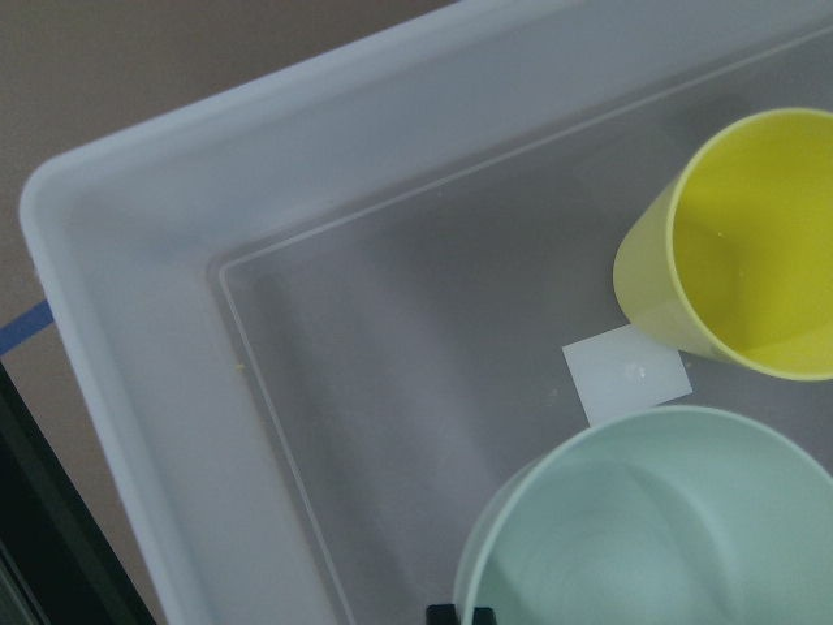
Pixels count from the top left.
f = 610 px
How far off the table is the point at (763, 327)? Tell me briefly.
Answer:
Its height is 26 mm.
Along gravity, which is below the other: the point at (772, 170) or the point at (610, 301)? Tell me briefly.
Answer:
It's the point at (610, 301).
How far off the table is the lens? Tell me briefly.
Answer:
It's 254 mm up.
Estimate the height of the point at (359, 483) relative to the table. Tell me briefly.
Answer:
It's 0 mm up.
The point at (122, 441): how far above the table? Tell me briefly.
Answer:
Its height is 104 mm.
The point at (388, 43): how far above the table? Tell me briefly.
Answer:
Its height is 103 mm.
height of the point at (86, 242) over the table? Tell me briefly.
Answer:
It's 86 mm up.
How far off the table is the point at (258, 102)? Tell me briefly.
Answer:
Its height is 101 mm.
